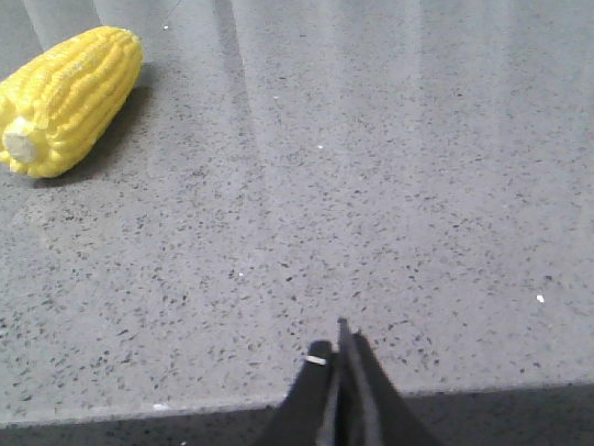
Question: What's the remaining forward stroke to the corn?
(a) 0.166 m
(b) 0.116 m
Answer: (a) 0.166 m

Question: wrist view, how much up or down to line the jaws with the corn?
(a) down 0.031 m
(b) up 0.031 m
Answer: (b) up 0.031 m

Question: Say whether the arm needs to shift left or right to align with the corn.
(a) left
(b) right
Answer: (a) left

